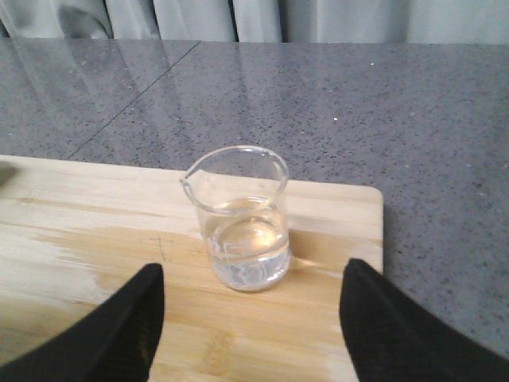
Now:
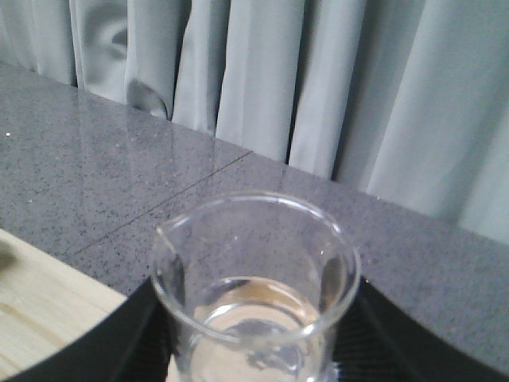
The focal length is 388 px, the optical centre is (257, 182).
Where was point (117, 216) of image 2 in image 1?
[94, 122]
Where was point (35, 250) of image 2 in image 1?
[32, 158]
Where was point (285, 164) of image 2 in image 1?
[236, 41]
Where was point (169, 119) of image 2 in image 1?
[111, 37]
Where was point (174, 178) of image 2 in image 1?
[135, 81]
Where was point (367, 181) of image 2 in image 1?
[315, 32]
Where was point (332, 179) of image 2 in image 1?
[283, 40]
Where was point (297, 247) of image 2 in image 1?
moved
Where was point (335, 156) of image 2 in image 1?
[279, 16]
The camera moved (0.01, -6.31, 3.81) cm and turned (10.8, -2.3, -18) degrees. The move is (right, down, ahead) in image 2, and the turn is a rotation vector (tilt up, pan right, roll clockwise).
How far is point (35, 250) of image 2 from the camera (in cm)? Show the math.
Match in image 1: (32, 158)
Lens distortion: small
With the camera's turn undone = (32, 158) rotated by (-10.8, 2.3, 18) degrees = (61, 166)
Disparity in y = 166 - 250 = -84 px
Pixels from centre = 166 - 182 = -16 px
Depth = (focal length × move down - pixels from centre × move ahead) / disparity = (388 × (-6.31) - (-16) × 3.81) / (-84) = (-2448.28 - (-60.96)) / (-84) = -2387.32 / (-84) = 28.4 cm
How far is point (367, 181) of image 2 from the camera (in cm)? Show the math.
Match in image 1: (315, 32)
Lens distortion: small
With the camera's turn undone = (315, 32) rotated by (-10.8, 2.3, 18) degrees = (359, 135)
Disparity in y = 135 - 181 = -46 px
Pixels from centre = 135 - 182 = -47 px
Depth = (focal length × move down - pixels from centre × move ahead) / disparity = (388 × (-6.31) - (-47) × 3.81) / (-46) = (-2448.28 - (-179.07)) / (-46) = -2269.21 / (-46) = 49.3 cm
